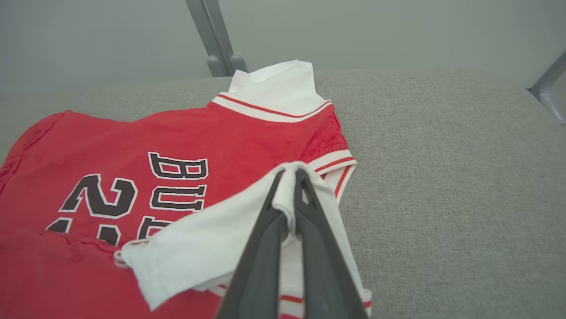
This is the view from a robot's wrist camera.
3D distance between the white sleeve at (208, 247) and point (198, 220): 1.7 centimetres
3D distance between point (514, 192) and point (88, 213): 41.0 centimetres
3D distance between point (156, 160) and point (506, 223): 34.0 centimetres
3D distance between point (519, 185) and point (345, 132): 17.4 centimetres
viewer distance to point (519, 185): 20.1 centimetres
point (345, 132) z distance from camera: 25.1 centimetres
